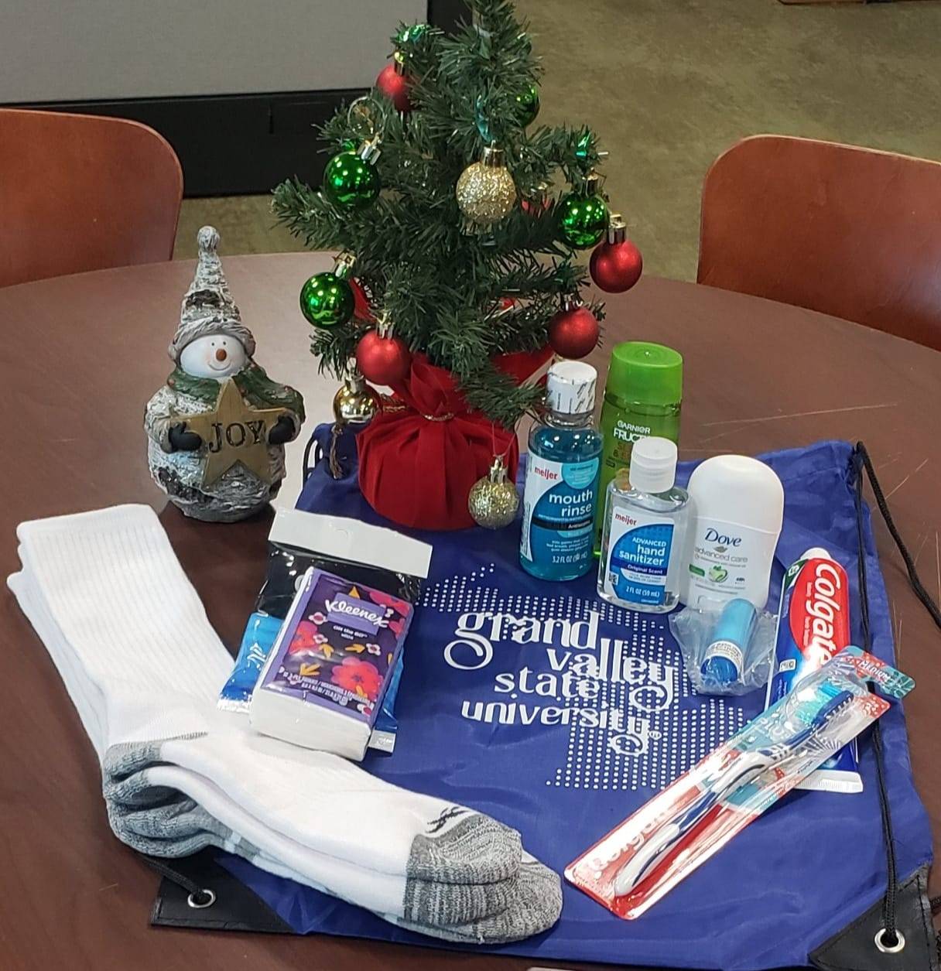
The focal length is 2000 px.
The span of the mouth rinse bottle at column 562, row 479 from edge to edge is 1.6 inches.
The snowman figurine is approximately 3.5 inches in width.
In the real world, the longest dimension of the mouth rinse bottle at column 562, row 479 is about 4.8 inches.
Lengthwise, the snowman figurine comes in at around 6.7 inches.
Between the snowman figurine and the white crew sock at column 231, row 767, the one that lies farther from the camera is the snowman figurine.
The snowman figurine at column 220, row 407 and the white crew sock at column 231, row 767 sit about 10.2 inches from each other.
